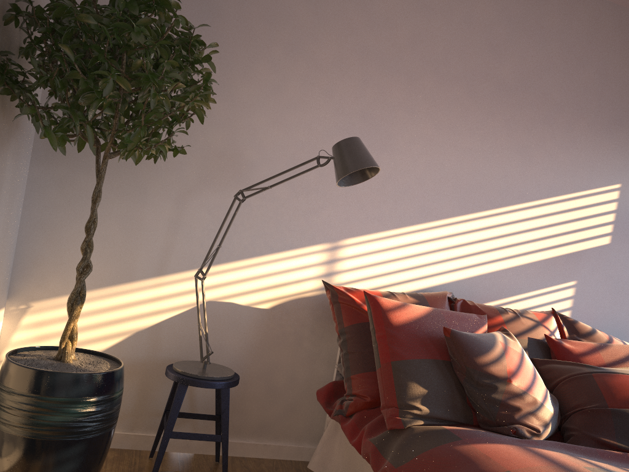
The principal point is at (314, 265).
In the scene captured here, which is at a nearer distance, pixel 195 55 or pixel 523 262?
pixel 195 55

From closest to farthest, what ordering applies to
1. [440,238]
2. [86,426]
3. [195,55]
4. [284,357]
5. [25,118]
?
[86,426] → [195,55] → [25,118] → [284,357] → [440,238]

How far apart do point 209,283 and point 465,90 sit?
69.6 inches

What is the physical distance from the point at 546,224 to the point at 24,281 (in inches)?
112

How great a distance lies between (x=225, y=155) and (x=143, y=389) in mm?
1226

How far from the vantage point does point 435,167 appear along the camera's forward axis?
3.03 meters

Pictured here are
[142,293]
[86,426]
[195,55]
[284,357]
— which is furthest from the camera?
[284,357]

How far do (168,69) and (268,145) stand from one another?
1.08 meters

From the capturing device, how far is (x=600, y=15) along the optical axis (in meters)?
3.26

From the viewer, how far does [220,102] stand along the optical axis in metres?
2.69

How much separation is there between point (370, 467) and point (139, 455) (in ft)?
3.66

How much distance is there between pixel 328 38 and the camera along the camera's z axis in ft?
9.26

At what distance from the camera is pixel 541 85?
318 cm

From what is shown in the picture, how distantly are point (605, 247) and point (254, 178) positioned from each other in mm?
2229

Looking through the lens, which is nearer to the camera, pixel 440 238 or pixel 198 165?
pixel 198 165

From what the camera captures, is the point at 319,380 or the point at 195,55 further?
the point at 319,380

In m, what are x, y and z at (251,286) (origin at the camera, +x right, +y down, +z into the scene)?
(-0.32, 0.10, 2.79)

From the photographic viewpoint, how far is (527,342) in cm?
278

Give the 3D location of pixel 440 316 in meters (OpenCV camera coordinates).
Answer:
(0.58, 0.23, 2.52)

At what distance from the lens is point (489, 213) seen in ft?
10.3

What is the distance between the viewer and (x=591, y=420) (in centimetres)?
225

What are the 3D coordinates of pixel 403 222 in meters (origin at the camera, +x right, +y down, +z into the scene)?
(0.49, -0.24, 3.00)

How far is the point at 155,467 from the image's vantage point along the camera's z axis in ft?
7.51
